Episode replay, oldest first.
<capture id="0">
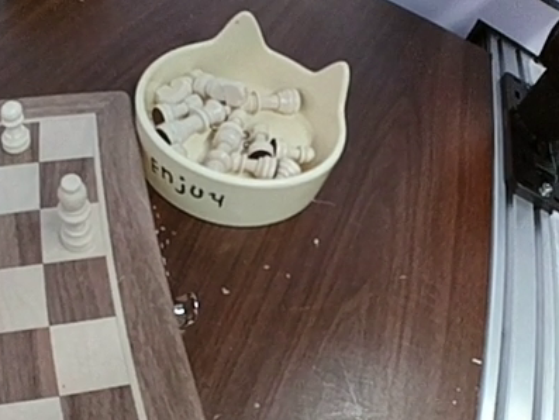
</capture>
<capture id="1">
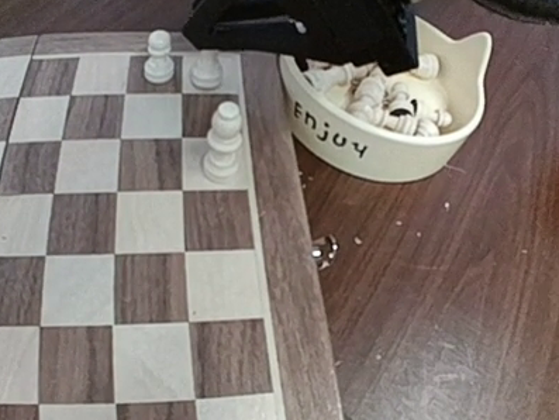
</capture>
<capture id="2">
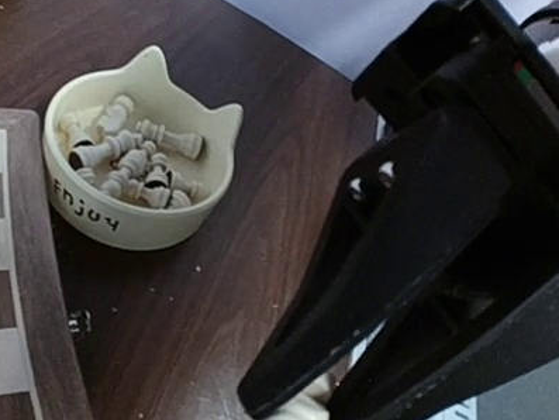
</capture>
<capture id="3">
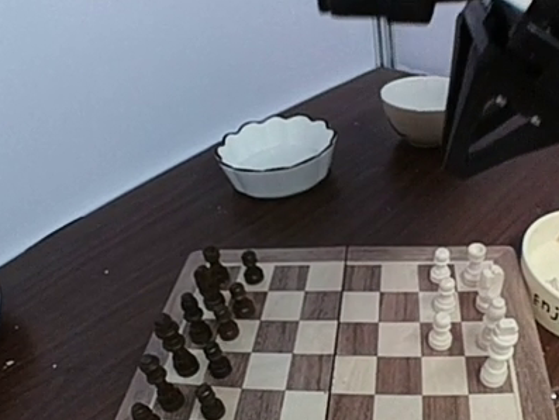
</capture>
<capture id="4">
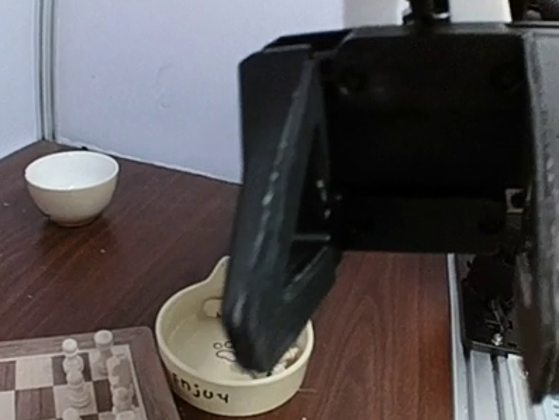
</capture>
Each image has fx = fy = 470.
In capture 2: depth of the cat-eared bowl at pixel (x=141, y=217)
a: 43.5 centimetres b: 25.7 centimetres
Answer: b
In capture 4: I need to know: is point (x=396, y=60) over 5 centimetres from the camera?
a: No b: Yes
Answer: b
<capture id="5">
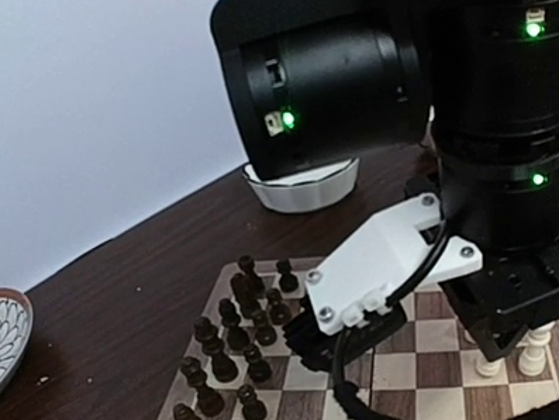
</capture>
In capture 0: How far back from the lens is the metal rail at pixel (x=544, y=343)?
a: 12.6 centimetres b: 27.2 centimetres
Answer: b
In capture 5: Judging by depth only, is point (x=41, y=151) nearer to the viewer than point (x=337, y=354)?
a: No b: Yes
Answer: a
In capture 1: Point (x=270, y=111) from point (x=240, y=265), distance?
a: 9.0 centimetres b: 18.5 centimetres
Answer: a
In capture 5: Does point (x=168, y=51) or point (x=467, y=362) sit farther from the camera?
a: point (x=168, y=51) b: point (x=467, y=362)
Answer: a
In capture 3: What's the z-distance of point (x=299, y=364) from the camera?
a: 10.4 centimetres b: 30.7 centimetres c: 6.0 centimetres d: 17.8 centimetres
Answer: b
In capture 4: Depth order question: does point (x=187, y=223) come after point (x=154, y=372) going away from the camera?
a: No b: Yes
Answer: b
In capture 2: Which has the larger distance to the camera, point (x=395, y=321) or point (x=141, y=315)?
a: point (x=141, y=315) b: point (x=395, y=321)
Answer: a
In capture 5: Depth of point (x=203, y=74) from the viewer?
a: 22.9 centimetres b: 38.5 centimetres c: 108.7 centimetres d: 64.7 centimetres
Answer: d
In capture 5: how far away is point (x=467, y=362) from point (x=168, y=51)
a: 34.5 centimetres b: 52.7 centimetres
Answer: b
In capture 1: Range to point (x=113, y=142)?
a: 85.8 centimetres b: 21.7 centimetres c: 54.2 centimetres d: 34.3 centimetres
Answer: b
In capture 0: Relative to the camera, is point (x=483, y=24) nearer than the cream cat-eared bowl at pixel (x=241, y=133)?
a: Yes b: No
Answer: b
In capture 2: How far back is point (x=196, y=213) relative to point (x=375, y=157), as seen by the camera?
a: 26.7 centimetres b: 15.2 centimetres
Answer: b
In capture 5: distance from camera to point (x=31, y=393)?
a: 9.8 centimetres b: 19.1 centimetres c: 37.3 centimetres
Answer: c
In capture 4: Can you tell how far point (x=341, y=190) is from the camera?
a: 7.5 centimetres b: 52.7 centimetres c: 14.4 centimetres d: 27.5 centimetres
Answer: c
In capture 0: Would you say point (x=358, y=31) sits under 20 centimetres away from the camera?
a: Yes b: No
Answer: b
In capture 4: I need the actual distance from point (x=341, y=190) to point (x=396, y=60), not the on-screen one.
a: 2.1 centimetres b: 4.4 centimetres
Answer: b
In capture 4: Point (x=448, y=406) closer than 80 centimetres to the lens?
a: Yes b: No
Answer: a
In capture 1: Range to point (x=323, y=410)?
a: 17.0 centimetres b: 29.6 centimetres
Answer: a
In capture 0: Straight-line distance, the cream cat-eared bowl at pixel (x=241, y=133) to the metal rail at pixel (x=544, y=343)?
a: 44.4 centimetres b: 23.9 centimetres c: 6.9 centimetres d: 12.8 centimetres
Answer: b
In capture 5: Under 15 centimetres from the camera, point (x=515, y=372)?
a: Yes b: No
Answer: b
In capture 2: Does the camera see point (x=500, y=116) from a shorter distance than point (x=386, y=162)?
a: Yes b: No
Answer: a
